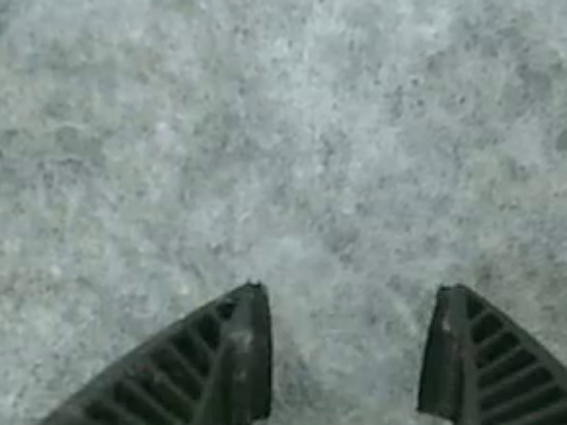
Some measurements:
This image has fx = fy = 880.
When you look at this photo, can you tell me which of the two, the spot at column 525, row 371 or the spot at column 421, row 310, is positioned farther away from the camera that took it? The spot at column 421, row 310.
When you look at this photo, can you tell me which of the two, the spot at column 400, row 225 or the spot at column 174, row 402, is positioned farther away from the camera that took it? The spot at column 400, row 225.
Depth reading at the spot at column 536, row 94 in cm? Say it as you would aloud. Fourteen centimetres.
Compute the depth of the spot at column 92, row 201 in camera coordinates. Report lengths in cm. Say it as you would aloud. Twelve centimetres.
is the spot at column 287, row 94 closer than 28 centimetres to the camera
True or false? True.
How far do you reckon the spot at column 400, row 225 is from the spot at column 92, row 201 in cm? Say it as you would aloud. Five centimetres.
